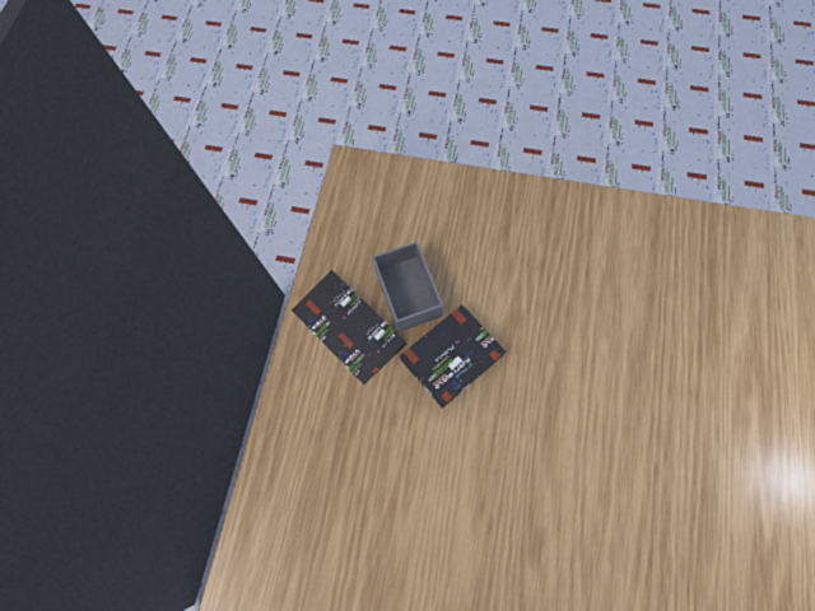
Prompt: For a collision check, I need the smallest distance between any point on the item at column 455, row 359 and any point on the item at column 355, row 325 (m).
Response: 0.009

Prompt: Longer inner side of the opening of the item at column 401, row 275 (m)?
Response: 0.086

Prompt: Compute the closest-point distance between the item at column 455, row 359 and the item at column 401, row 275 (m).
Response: 0.008

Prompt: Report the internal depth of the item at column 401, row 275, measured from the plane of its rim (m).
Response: 0.040

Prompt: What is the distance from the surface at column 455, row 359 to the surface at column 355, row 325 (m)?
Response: 0.133

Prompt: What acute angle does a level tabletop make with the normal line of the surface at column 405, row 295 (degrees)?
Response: 90

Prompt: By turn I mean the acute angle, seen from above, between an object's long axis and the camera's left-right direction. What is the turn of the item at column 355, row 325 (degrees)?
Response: 45

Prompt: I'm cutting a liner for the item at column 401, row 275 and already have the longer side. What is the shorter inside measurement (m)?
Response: 0.055

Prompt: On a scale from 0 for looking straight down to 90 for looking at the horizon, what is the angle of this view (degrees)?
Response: 19

